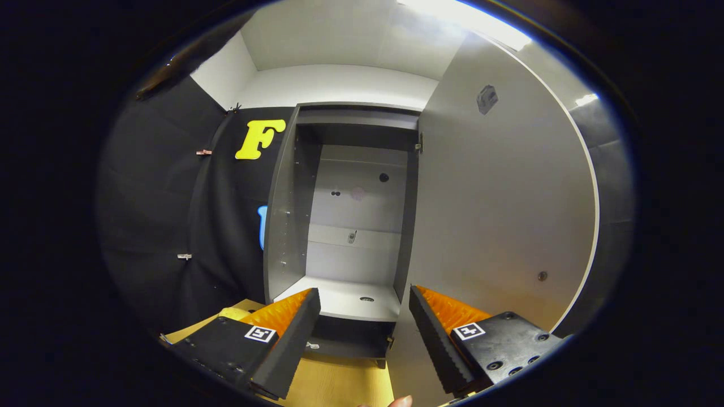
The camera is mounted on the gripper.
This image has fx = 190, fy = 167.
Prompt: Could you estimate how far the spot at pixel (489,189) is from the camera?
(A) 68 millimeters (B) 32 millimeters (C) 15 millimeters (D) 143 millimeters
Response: D

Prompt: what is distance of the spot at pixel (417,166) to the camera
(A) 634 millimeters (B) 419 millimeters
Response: B

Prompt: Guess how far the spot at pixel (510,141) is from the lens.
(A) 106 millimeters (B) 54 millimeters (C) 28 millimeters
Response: A

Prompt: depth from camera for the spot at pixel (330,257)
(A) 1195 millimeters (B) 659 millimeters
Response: B

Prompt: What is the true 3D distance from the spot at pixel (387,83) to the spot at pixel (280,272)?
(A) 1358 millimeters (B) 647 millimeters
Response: A

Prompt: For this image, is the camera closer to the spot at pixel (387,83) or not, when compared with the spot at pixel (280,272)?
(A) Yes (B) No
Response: B

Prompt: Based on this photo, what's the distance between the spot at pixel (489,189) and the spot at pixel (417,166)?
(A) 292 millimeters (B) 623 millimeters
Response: A

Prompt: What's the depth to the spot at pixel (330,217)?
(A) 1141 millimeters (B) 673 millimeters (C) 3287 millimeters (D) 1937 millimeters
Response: B

